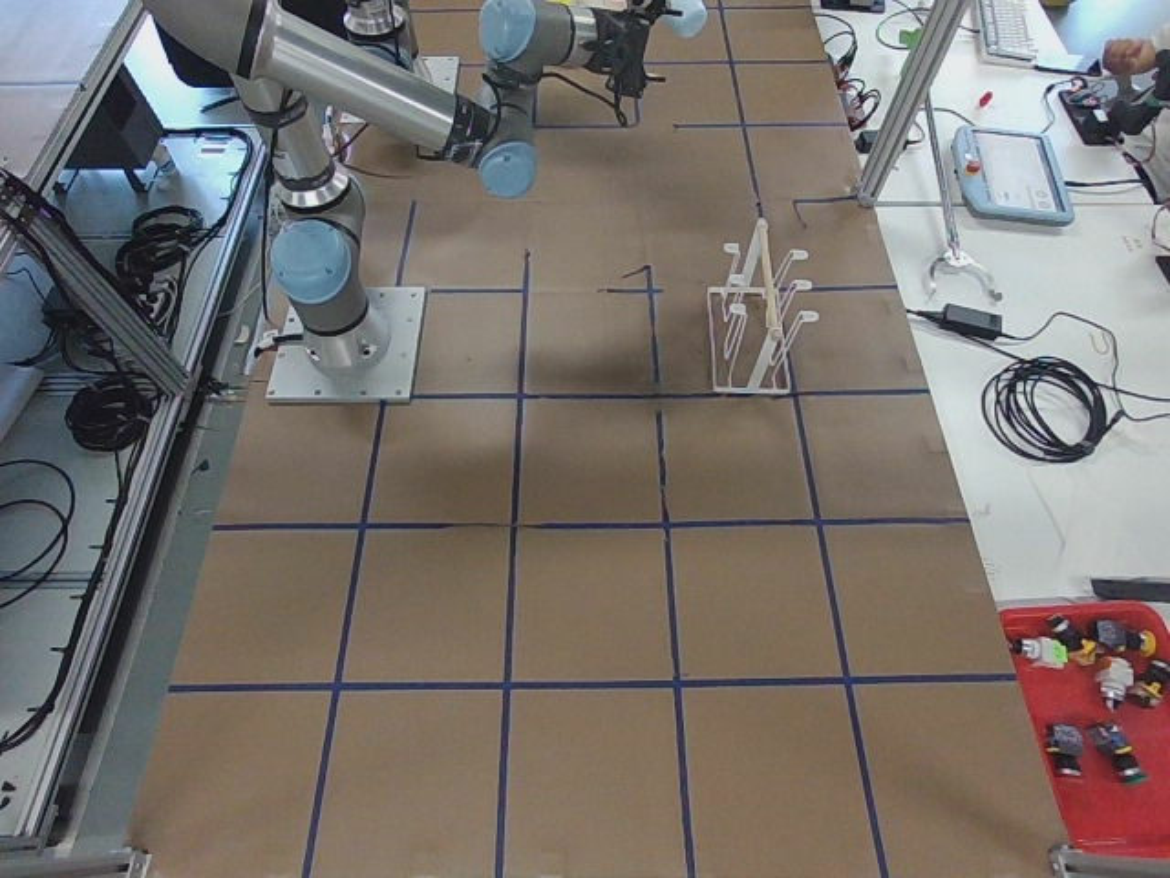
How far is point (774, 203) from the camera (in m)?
1.407
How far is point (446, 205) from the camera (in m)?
1.414
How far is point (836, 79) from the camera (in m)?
1.663
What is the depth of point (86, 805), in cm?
159.0
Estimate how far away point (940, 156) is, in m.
1.523
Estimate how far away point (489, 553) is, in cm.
104.0
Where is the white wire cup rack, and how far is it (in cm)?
(746, 353), 120.2 cm
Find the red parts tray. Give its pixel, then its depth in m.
(1084, 666), 1.009 m
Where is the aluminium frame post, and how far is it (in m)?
(942, 35), 1.099 m
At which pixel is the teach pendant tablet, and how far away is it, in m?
(1002, 174), 1.517 m
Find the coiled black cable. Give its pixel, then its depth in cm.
(1042, 408), 123.3 cm
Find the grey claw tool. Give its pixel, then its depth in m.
(953, 258), 1.409 m
